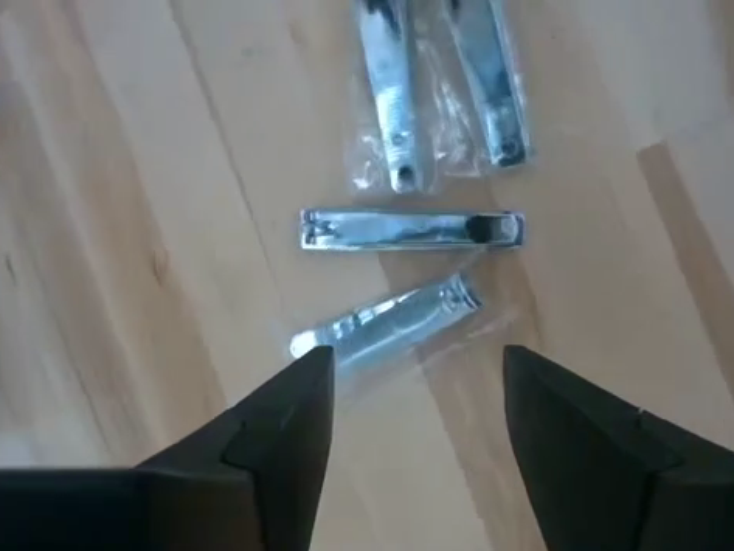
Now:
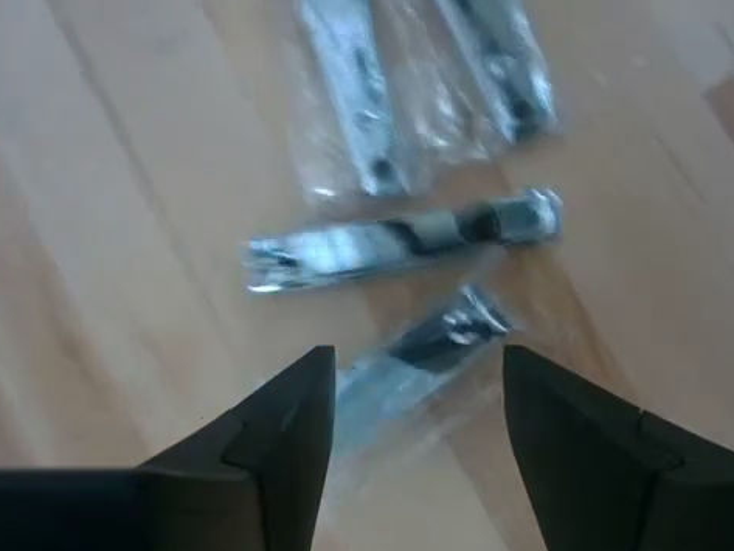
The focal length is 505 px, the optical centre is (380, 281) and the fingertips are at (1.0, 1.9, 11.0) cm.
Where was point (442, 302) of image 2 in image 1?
[435, 277]
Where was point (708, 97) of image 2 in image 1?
[639, 156]
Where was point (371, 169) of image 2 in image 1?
[398, 173]
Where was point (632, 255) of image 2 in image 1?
[572, 265]
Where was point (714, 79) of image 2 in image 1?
[645, 144]
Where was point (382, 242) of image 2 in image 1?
[401, 230]
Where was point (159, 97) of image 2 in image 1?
[248, 94]
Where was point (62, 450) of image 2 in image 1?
[142, 348]
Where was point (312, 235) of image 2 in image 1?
[351, 215]
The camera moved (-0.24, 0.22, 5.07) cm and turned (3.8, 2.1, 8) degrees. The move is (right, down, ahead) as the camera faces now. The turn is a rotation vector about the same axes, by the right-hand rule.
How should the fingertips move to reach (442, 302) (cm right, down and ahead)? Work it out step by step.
Same point in image 1: (435, 277)
Lens distortion: small
Corrected for the turn = (435, 277) rotated by (-3.8, -2.1, -8) degrees = (418, 304)
Shift in x = 418 − 442 = -24 px
Pixels from centre = 418 − 380 = 38 px
Depth = (focal length × move right − pixels from centre × move ahead) ÷ shift = (505 × (-0.24) − 38 × 5.07) ÷ (-24) = (-121.2 − 192.66) ÷ (-24) = -313.86 ÷ (-24) = 13.1 cm
Right of the camera = (x − centre x) × depth ÷ focal length = (442 − 380) × 13.1 ÷ 505 = 1.6 cm
Down from the camera = (y − centre y) × depth ÷ focal length = (302 − 281) × 13.1 ÷ 505 = 0.5 cm
From the fingertips = (right, down, depth) − fingertips = (1.6, 0.5, 13.1) − (1.0, 1.9, 11.0) = (0.6, -1.4, 2.1) cm
Between the fingers? no
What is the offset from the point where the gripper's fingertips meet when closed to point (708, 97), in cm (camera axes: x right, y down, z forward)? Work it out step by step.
Same point in image 1: (639, 156)
Lens distortion: small
Corrected for the turn = (639, 156) rotated by (-3.8, -2.1, -8) degrees = (595, 161)
Shift in x = 595 − 708 = -113 px
Pixels from centre = 595 − 380 = 215 px
Depth = (focal length × move right − pixels from centre × move ahead) ÷ shift = (505 × (-0.24) − 215 × 5.07) ÷ (-113) = (-121.2 − 1090.05) ÷ (-113) = -1211.25 ÷ (-113) = 10.7 cm
Right of the camera ≈ 7.1 cm
Down from the camera ≈ -4.0 cm
From the fingertips = (right, down, depth) − fingertips = (7.1, -4.0, 10.7) − (1.0, 1.9, 11.0) = (6.1, -5.9, -0.3) cm
Between the fingers? no
